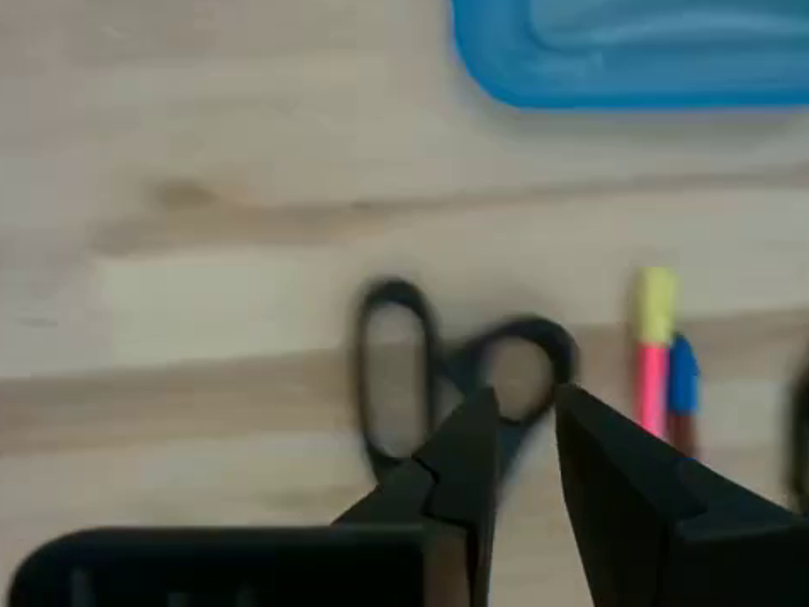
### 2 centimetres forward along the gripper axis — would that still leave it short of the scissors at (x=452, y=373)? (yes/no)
Yes

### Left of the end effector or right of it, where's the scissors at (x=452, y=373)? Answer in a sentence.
Relative to the end effector, the scissors at (x=452, y=373) falls on the left.

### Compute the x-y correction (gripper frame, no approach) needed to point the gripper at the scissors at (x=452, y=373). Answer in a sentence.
To center the scissors at (x=452, y=373) on the tool axis, the gripper moves 1.6 centimetres to the left and 2.2 centimetres down.

